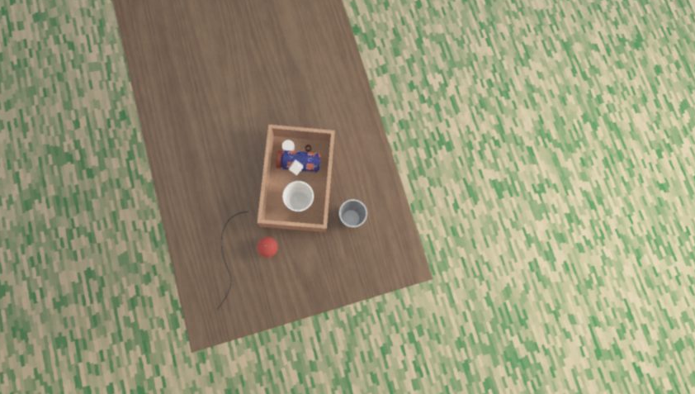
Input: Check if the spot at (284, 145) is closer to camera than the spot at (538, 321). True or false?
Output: true
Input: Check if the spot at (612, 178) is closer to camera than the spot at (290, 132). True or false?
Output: false
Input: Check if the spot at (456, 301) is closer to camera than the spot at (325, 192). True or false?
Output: false
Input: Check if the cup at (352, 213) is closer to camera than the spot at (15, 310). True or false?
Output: true
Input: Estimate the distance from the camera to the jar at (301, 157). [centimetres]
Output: 145 cm
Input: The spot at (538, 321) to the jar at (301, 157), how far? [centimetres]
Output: 152 cm
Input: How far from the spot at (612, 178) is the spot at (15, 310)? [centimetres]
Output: 291 cm
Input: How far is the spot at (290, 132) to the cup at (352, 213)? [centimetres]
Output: 31 cm
